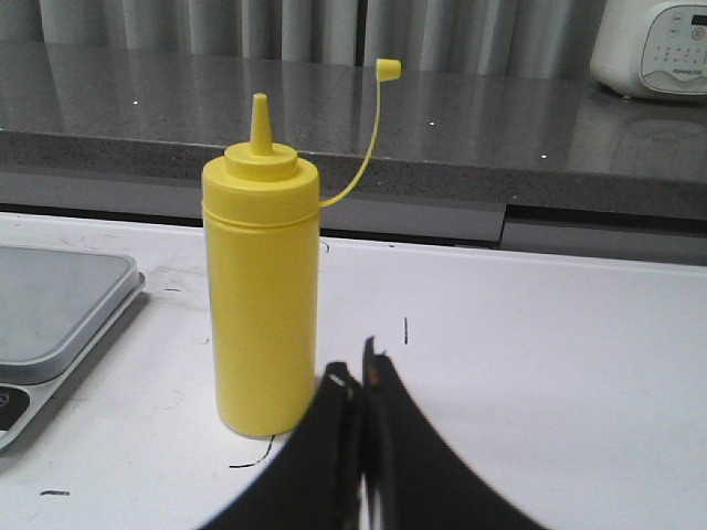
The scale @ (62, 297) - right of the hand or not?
no

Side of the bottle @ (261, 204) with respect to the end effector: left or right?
left

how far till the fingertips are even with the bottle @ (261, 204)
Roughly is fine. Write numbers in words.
one hundred sixty millimetres

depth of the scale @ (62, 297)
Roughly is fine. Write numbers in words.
three hundred ninety-seven millimetres

